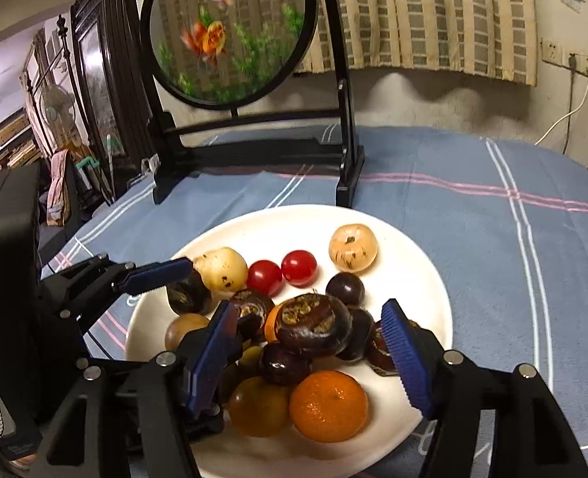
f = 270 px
Which of the two, the point at (450, 228) or the point at (126, 57), is further from the camera? point at (126, 57)
Find the depth of the point at (294, 2). In mm, please. Roughly is fine. Leave out the unit. 242
How far is the point at (527, 284) to the point at (320, 365), in mm? Roughly is fine. Leave out the unit. 190
How far off is the point at (146, 162) from whoever took this picture, in mm? Roughly is fine. Leave out the unit. 1308
Give the depth of the point at (527, 284) relative to the camera. In mm, please. Roughly is fine. Leave out the unit. 169
